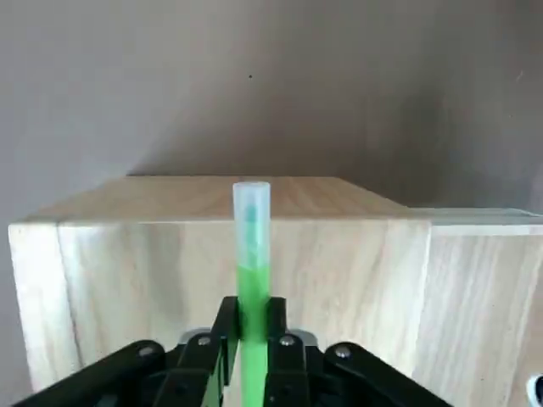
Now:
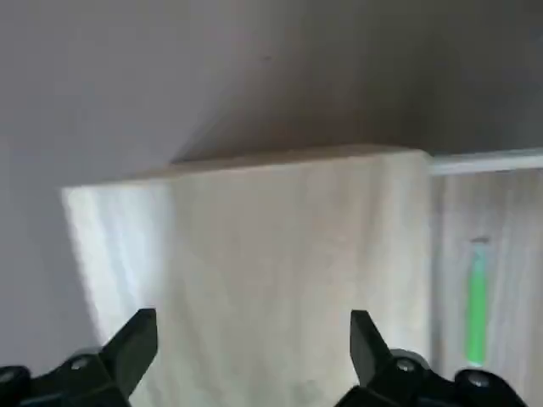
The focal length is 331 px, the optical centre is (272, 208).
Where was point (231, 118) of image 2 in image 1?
[201, 133]
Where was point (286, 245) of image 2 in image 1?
hidden
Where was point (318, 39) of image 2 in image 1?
[303, 65]
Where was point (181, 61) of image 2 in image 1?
[150, 63]
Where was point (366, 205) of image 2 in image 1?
[366, 267]
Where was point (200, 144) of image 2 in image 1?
[163, 157]
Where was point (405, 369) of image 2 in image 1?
on the gripper
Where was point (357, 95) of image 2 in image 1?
[335, 127]
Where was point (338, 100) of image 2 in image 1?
[315, 130]
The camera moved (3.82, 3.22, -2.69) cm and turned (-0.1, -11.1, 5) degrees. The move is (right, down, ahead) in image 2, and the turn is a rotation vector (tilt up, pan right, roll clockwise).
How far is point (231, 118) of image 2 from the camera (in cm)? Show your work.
In image 1: (201, 133)
Lens distortion: small
Without the rotation = (201, 133) rotated by (0.1, 11.1, -5) degrees = (260, 138)
Disparity in x = 260 − 231 = 29 px
Pixels from centre = 260 − 272 = -12 px
Depth = (focal length × move right − pixels from centre × move ahead) ÷ disparity = (331 × 3.82 − (-12) × (-2.69)) ÷ 29 = (1264.42 − 32.28) ÷ 29 = 1232.14 ÷ 29 = 42.5 cm
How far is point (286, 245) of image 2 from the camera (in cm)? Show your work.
In image 1: hidden, so can't triangulate
Estimated depth ≈ 23.2 cm
